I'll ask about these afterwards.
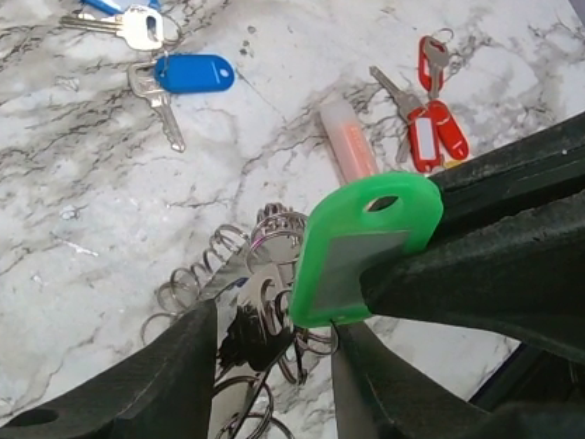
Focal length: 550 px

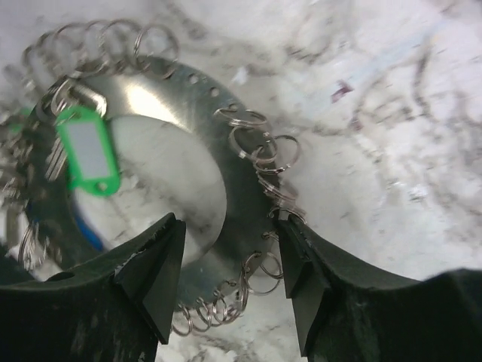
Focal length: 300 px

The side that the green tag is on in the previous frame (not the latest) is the right.
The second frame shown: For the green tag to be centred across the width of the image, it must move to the right.
